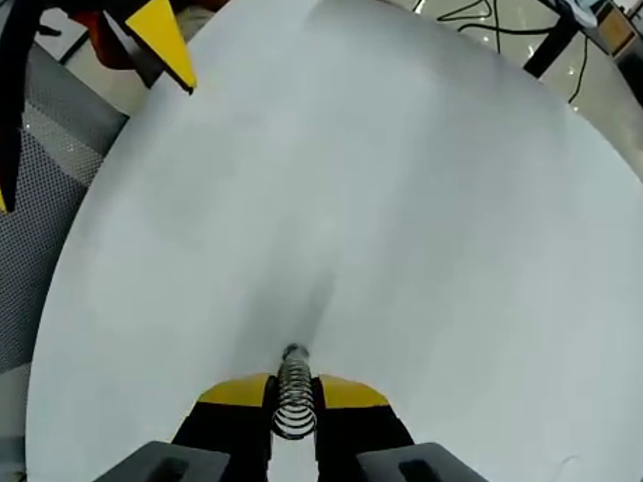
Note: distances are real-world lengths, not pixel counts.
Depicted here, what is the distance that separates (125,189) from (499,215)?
1.051 ft

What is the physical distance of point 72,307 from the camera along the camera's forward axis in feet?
0.588

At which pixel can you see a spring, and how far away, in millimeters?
(293, 402), 93 millimeters

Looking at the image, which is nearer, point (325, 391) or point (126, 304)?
point (325, 391)

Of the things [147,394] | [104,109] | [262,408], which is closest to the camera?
[262,408]

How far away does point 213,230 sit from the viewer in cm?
20.4

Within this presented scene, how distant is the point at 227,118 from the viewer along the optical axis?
8.91 inches

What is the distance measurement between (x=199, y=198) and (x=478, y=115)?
27.2 centimetres

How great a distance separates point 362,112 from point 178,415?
282 millimetres

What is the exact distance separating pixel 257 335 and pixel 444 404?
153mm

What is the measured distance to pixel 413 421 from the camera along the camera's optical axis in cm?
18.5

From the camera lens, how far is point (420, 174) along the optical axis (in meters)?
0.228

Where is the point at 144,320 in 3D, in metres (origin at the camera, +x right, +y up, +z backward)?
(-0.128, -0.058, -0.185)

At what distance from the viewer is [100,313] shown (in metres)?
0.182

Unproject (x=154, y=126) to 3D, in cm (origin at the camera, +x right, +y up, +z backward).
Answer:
(-14.6, 10.4, -22.1)

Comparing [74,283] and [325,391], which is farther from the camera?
[74,283]

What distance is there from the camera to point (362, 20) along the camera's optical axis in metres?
0.271

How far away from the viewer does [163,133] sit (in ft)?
0.721
